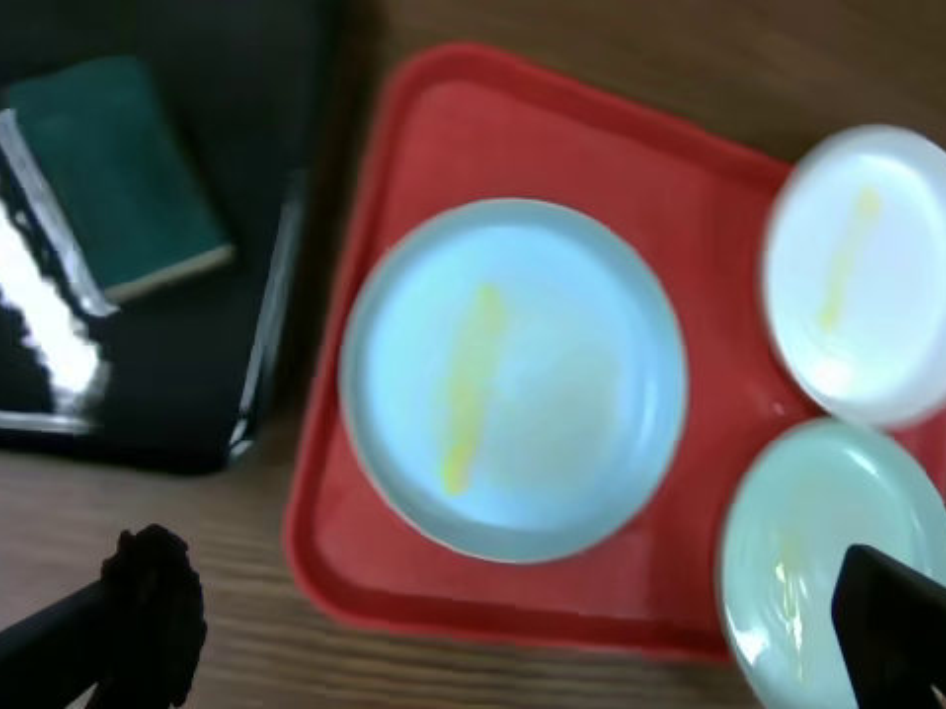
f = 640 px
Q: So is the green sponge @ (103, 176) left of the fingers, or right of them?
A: Left
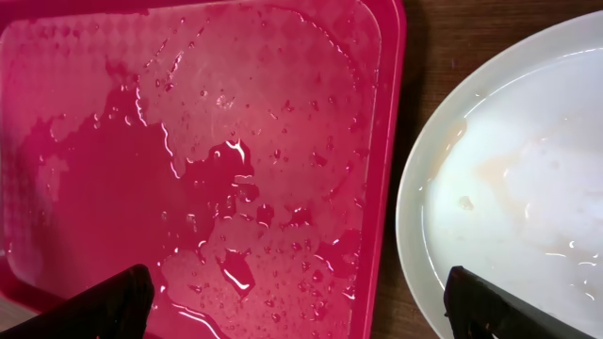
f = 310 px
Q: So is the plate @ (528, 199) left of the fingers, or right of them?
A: Right
